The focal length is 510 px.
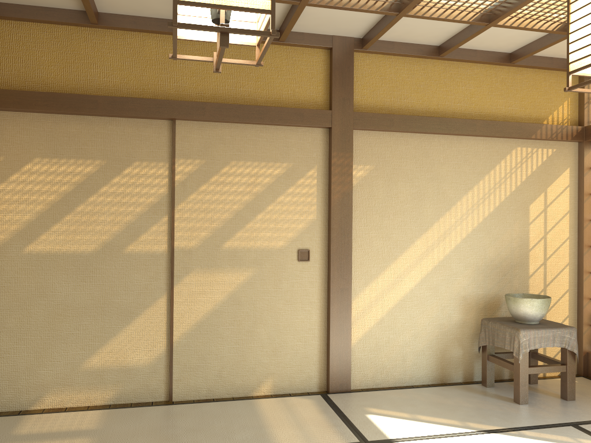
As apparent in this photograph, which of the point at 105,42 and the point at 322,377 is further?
the point at 322,377

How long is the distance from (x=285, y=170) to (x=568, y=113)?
2834 mm

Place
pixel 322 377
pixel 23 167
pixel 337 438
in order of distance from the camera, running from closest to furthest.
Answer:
pixel 337 438 → pixel 23 167 → pixel 322 377

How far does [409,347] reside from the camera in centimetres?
451

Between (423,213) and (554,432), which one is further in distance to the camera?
(423,213)

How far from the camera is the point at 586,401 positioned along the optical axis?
412 cm

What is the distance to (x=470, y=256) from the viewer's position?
4.65m

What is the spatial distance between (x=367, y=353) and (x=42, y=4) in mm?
3746

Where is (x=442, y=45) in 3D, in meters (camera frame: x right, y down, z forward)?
(1.28, -1.53, 4.44)

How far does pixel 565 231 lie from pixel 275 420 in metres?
3.27

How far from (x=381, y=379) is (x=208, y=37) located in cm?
377

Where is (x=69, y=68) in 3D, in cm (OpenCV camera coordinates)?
(-171, -116, 388)

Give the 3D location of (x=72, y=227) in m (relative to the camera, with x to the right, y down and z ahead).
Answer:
(-1.70, 0.05, 3.91)

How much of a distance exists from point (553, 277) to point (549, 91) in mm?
1769

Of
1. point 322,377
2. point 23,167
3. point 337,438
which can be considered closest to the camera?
point 337,438

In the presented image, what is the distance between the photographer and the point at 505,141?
4.75 m

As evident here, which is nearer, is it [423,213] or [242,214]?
[242,214]

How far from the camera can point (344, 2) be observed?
3.53 metres

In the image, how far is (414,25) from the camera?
13.3 feet

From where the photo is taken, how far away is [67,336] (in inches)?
153

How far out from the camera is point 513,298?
423 cm

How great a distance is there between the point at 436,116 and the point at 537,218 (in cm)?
138

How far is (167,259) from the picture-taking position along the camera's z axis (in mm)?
4070
